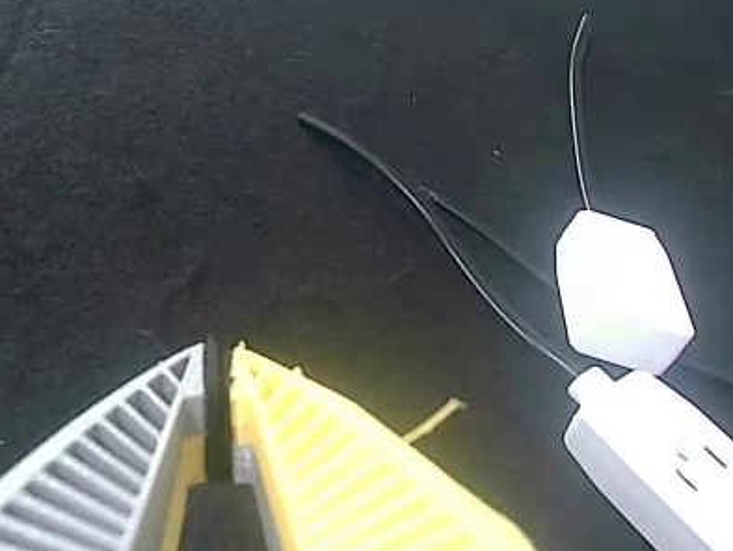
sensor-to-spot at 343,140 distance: 11.1 inches
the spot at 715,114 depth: 13.6 inches
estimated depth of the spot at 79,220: 9.4 inches
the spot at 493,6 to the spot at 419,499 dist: 11.8 inches
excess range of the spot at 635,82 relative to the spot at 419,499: 9.8 inches
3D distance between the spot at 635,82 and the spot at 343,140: 5.4 inches
